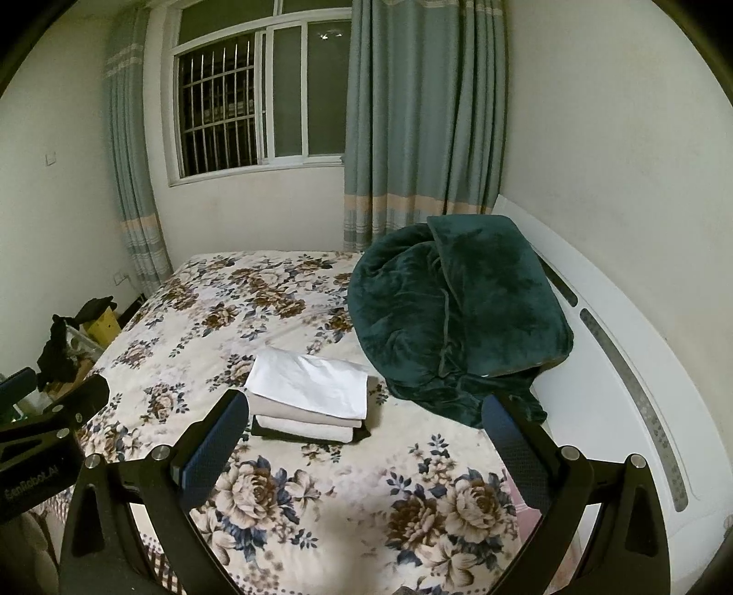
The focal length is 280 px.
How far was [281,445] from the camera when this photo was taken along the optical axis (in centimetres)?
74.2

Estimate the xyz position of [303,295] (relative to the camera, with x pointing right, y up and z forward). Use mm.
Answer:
(-286, 62, 1284)

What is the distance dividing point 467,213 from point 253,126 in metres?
1.450

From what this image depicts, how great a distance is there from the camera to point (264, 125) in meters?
1.406

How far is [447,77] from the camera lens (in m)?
1.021

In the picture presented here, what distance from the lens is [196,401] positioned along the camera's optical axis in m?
0.812

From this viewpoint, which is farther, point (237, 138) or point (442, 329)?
point (237, 138)

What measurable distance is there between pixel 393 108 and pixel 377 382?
53.66 inches

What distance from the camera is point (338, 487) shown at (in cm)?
65.4

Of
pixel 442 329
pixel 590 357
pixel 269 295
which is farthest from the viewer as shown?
pixel 269 295

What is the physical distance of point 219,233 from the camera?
5.592ft

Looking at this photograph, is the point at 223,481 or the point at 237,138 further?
the point at 237,138

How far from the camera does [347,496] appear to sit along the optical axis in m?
0.634

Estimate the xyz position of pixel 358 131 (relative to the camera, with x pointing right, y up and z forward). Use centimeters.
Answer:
(-3.4, 93.4, 127.4)

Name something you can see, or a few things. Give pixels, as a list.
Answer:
- white headboard [614, 348]

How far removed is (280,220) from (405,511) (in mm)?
1652

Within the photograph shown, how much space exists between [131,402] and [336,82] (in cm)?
187.5

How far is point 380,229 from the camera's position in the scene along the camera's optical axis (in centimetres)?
166.2
